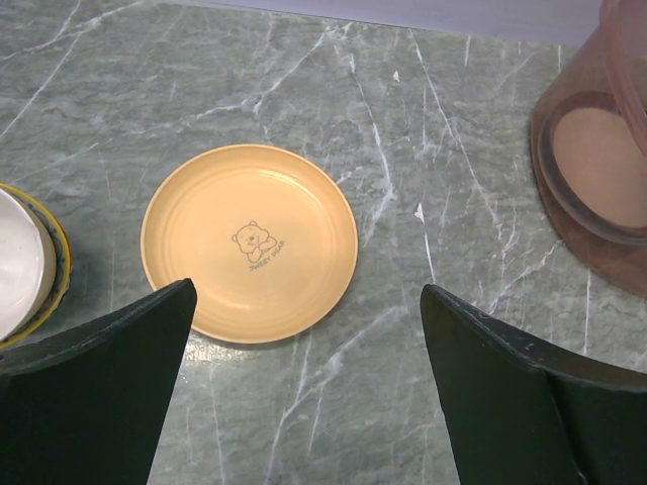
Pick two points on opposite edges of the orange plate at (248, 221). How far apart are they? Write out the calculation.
True size: about 20.0 cm
Opposite edges: (176, 168), (324, 315)
Size in the image = sqrt((324 - 176)^2 + (315 - 168)^2) = 209 px
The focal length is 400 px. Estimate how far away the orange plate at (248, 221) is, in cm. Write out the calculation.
Depth = focal length * true size / size in the image = 400 * 20.0 / 209 = 38.3 cm
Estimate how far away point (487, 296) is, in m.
0.421
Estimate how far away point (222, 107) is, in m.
0.448
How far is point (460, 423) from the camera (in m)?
0.107
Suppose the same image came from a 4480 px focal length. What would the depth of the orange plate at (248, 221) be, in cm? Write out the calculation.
Depth = focal length * true size / size in the image = 4480 * 20.0 / 209 = 428.7 cm
